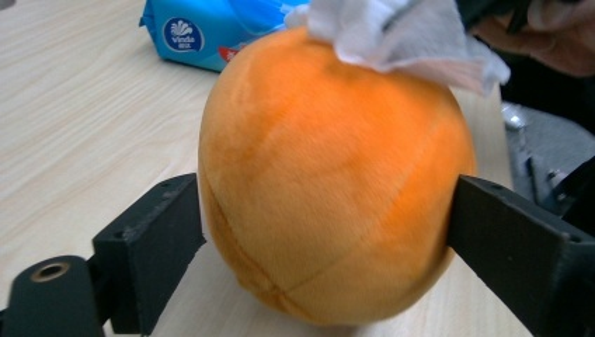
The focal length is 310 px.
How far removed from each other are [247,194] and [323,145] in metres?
0.026

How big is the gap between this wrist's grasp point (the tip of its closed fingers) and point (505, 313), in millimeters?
133

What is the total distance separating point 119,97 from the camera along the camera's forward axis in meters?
0.237

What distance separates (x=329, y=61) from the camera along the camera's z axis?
0.091m

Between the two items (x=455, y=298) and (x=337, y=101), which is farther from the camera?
(x=455, y=298)

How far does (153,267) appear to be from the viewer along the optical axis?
0.224 ft

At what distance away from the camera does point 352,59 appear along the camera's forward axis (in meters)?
0.094

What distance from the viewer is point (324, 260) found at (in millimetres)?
85

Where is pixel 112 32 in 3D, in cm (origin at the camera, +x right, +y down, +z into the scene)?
(-18.2, -13.4, 29.8)

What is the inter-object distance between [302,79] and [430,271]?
67 millimetres

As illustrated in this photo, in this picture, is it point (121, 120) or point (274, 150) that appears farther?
point (121, 120)

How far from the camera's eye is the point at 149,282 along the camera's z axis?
0.219ft

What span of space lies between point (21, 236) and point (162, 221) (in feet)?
0.460

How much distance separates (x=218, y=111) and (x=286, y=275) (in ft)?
0.168

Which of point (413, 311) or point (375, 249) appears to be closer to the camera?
point (375, 249)

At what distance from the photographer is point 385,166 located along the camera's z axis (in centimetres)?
8.3

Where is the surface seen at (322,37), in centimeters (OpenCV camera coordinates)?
(0.7, -3.8, 8.8)

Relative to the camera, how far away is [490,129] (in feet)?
0.897

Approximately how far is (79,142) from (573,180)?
1.493 metres

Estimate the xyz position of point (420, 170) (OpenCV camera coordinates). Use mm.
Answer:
(35, 1, 88)

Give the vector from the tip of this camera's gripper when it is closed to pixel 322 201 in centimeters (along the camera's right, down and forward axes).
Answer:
(-0.3, 0.1, -3.1)

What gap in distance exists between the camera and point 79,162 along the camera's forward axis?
0.191 m

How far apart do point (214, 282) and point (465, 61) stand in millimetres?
143

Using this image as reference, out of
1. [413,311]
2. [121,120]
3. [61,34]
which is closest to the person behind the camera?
[413,311]

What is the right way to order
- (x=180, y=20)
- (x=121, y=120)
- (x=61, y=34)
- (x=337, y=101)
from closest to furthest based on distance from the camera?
(x=337, y=101)
(x=121, y=120)
(x=180, y=20)
(x=61, y=34)

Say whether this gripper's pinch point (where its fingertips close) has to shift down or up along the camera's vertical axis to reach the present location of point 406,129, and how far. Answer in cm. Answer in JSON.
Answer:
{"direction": "up", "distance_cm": 1.9}

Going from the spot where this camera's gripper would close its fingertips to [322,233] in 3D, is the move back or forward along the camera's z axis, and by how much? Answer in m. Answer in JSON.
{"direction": "back", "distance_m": 0.031}
